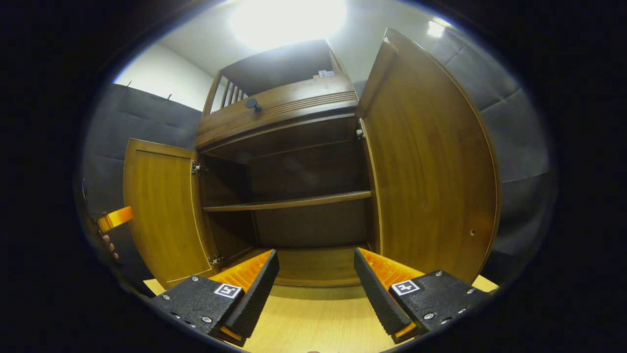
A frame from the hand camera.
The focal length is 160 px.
Prompt: Pixel (386, 271) is how far from the camera?
A) 9 cm
B) 17 cm
Response: A

Prompt: How far away does pixel (239, 130) sit from the point where this was shot?
A) 4 cm
B) 8 cm
C) 37 cm
D) 17 cm
Response: C

Prompt: how far pixel (310, 86) from pixel (239, 130)
A) 8 cm
B) 40 cm
C) 24 cm
D) 14 cm
Response: C

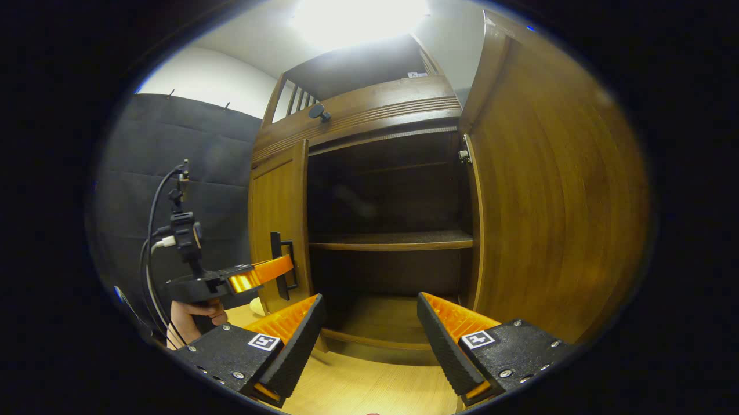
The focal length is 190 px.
Prompt: Pixel (221, 171) is how far from the camera?
A) 291 cm
B) 49 cm
C) 89 cm
D) 161 cm
Response: C

Prompt: How far away does pixel (345, 134) sit from the point where this was shot?
A) 31 cm
B) 20 cm
C) 77 cm
D) 49 cm
Response: A

Prompt: how far pixel (214, 189) from pixel (321, 142)
A) 50 cm
B) 36 cm
C) 71 cm
D) 101 cm
Response: D

